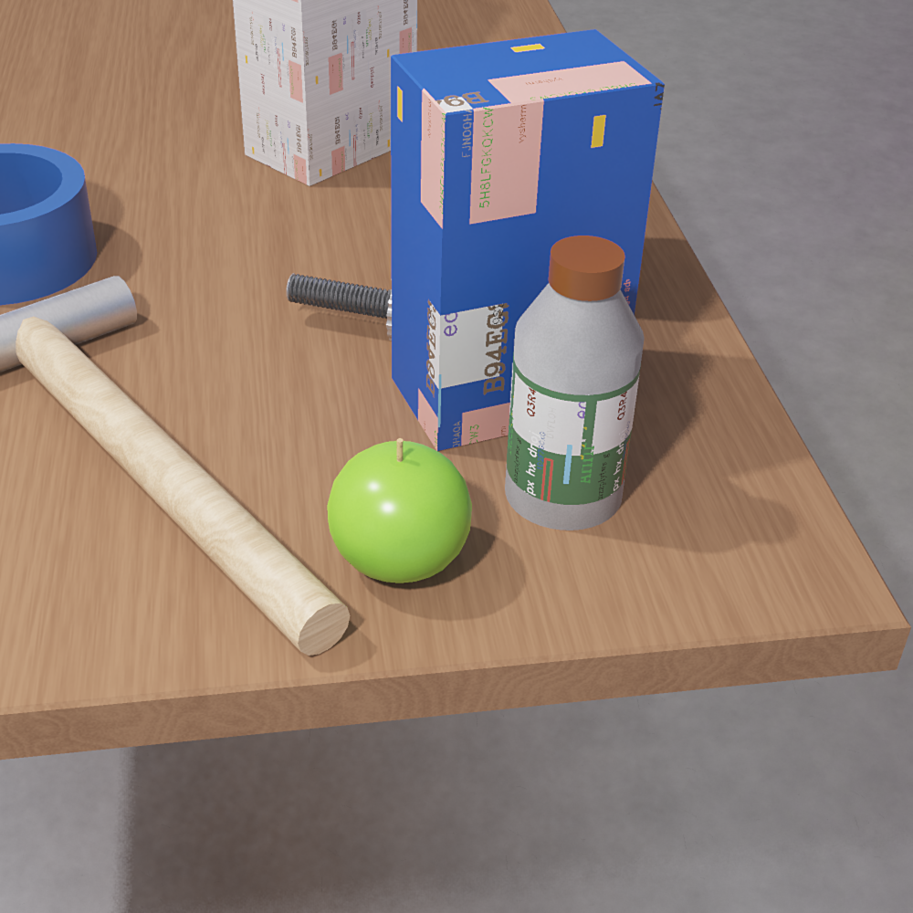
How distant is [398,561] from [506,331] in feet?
0.43

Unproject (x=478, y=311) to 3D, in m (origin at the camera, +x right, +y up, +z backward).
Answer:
(0.010, 0.065, -0.590)

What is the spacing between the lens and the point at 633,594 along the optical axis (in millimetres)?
559

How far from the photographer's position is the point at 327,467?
0.62 metres

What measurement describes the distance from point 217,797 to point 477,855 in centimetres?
25.6

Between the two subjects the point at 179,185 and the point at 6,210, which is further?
the point at 179,185

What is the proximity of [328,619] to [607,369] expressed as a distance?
151 millimetres

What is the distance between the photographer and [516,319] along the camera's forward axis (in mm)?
600

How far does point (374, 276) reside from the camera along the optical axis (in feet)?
2.48

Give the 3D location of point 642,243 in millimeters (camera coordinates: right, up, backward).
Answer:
(85, 97, -602)

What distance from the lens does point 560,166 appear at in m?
0.56

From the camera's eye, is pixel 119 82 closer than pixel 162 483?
No

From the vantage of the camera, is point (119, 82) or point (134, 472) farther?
point (119, 82)

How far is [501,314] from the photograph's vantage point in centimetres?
59.5

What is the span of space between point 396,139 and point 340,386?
0.14 m

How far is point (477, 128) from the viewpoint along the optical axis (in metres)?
0.53

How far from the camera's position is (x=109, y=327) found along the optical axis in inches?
27.24

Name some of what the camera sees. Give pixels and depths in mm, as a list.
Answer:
- hammer (163, 461): 580 mm
